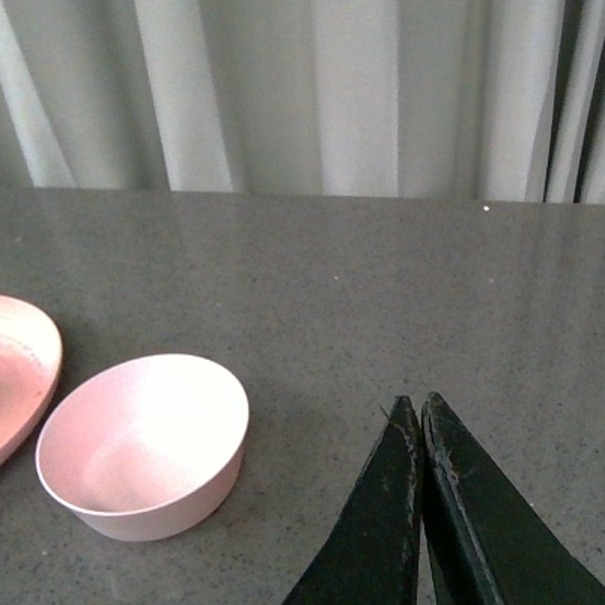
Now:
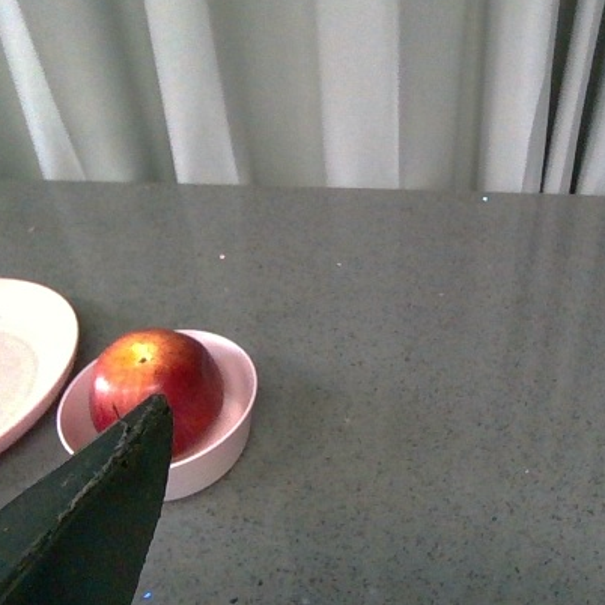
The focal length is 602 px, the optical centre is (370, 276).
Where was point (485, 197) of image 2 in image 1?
[486, 207]
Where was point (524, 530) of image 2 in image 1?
hidden
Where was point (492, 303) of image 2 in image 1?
[495, 320]
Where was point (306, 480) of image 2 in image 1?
[299, 514]
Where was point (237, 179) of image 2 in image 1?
[231, 187]
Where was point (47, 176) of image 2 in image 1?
[36, 183]
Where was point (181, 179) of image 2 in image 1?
[174, 187]
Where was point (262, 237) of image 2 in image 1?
[256, 248]
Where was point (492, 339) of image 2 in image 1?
[495, 359]
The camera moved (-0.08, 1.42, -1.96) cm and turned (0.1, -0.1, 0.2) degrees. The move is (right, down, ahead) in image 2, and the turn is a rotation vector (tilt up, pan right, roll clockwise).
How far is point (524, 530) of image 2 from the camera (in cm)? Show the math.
Match in image 1: hidden, so can't triangulate
Depth ~ 34.1 cm
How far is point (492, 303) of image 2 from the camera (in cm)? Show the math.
Match in image 1: (495, 320)
Lens distortion: small
Without the rotation = (495, 320) rotated by (-0.1, 0.1, -0.2) degrees = (496, 321)
Disparity in y = 321 - 303 = 18 px
Pixels from centre = 321 - 276 = 45 px
Depth = (focal length * move down - pixels from centre * move ahead) / disparity = (602 * 1.42 - 45 * (-1.96)) / 18 = (854.84 - (-88.2)) / 18 = 943.04 / 18 = 52.4 cm
